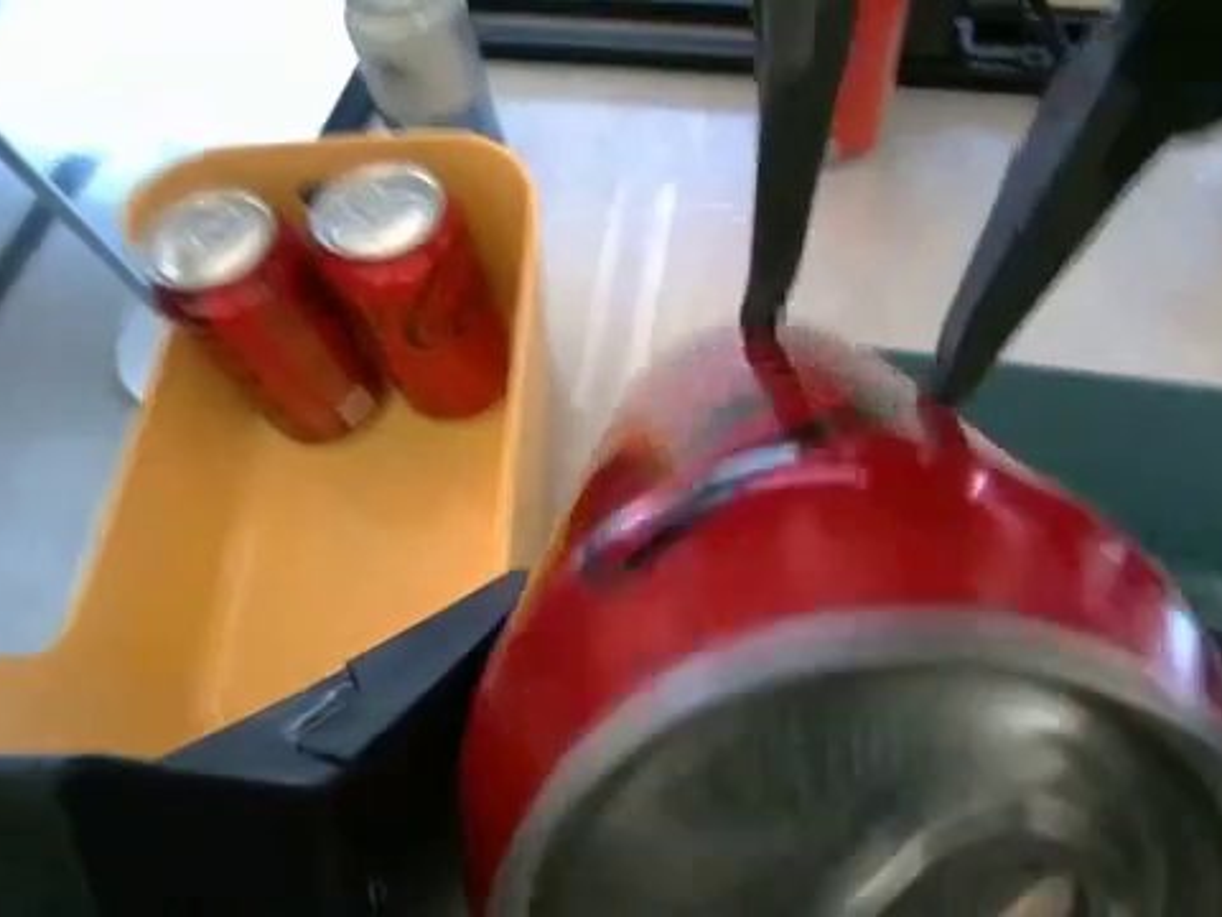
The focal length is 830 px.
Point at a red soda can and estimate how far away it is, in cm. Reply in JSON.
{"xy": [400, 266], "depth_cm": 33.7}
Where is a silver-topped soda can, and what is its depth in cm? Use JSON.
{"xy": [413, 36], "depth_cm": 42.6}
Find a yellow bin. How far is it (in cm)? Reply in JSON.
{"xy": [281, 548], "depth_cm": 40.5}
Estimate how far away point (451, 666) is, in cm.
7.6
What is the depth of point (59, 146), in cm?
167.1
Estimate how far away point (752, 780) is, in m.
0.053
